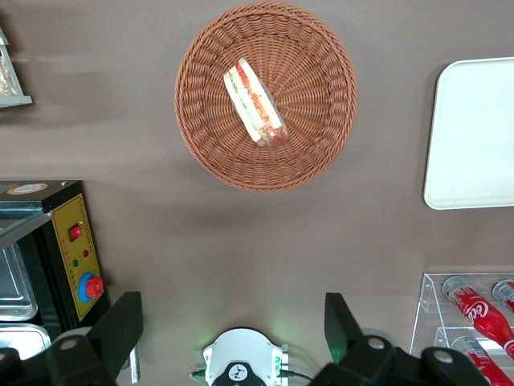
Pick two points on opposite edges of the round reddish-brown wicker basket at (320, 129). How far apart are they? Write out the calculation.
Actual size ≈ 28.9 cm
Opposite edges: (174, 96), (356, 96)
Size in pixels = 356 - 174 = 182 px
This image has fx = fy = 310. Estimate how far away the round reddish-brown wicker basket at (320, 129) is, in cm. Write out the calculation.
Distance from the camera = focal length * actual size / size in pixels = 310 * 28.9 / 182 = 49.2 cm
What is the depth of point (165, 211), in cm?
62.7
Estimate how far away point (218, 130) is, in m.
0.556
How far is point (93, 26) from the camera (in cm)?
51.5
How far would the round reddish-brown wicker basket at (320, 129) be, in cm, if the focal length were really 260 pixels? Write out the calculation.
Distance from the camera = focal length * actual size / size in pixels = 260 * 28.9 / 182 = 41.3 cm
